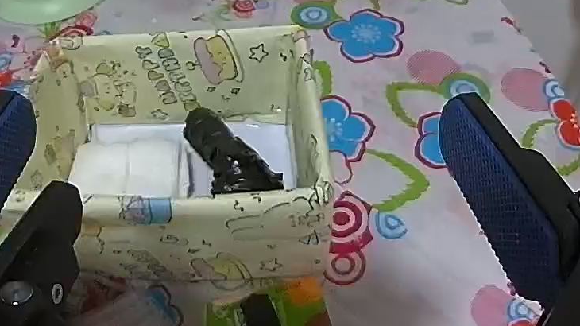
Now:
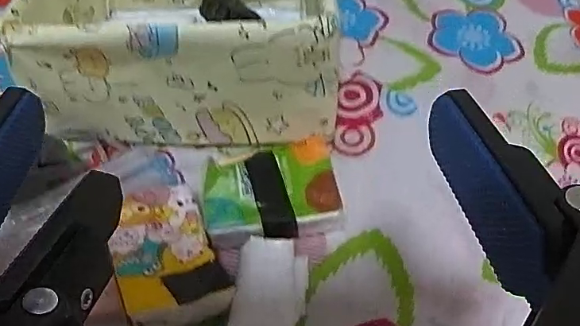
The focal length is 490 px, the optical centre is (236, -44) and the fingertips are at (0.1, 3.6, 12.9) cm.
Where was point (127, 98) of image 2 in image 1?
[121, 251]
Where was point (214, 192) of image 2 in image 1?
out of view
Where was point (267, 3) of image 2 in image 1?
[251, 118]
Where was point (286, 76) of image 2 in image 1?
[280, 234]
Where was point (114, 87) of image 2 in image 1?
[107, 243]
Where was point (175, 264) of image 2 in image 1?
out of view
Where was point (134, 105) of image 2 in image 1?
[129, 256]
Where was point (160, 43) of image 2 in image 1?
[153, 215]
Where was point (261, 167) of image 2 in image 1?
[257, 311]
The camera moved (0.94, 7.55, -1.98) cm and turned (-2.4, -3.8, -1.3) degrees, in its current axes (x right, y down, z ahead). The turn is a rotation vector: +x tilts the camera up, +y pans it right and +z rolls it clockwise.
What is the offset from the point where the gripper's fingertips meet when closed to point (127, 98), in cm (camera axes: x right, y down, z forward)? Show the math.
Same point in image 1: (121, 251)
Lens distortion: too large to triangulate
Estimated depth ≈ 27.0 cm
Right of the camera ≈ -6.3 cm
Down from the camera ≈ 8.2 cm
Offset = (right, down, depth) - fingertips = (-6.3, 8.2, 27.0) - (0.1, 3.6, 12.9) = (-6.4, 4.6, 14.1) cm
Between the fingers? no
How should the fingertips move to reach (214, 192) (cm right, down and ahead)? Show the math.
Same point in image 1: out of view, so can't triangulate
Estimated depth ≈ 23.5 cm
Right of the camera ≈ -1.1 cm
Down from the camera ≈ 12.3 cm
Offset = (right, down, depth) - fingertips = (-1.1, 12.3, 23.5) - (0.1, 3.6, 12.9) = (-1.2, 8.7, 10.6) cm
Between the fingers? no
